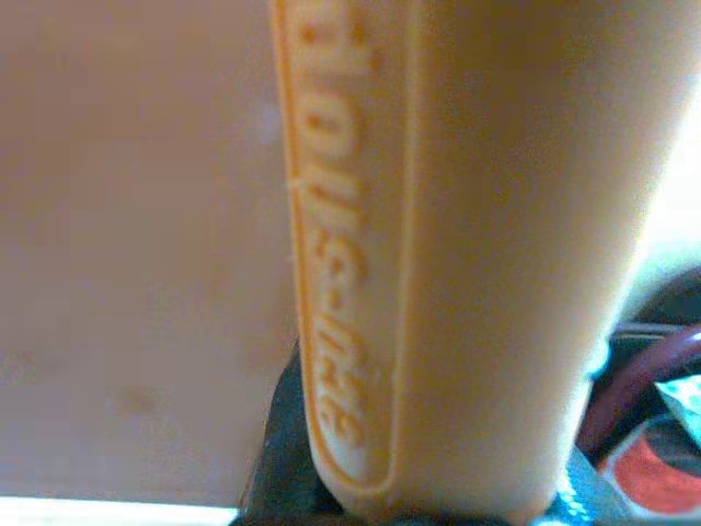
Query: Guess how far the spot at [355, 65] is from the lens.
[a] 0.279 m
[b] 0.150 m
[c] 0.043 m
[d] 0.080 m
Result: c
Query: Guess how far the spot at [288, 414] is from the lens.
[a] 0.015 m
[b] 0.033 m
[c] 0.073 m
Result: c
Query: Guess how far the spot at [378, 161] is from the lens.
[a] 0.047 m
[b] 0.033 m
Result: a
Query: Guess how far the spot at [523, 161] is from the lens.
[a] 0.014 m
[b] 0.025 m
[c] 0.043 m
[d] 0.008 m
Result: c
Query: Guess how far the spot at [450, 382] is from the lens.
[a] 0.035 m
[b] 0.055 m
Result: b
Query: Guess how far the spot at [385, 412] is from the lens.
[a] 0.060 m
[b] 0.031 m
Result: a
